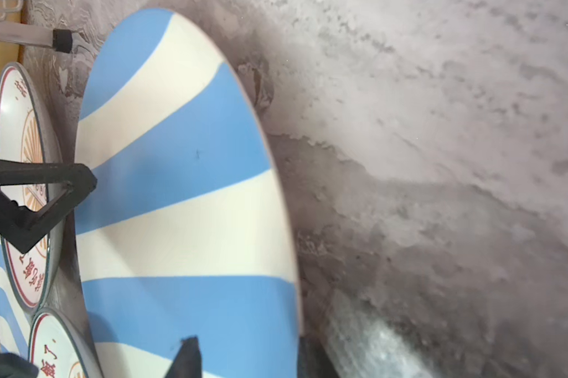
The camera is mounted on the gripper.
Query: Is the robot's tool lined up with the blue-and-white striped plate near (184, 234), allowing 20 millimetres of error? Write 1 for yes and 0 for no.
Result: 0
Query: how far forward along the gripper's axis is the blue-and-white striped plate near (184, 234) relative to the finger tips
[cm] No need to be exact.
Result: 6
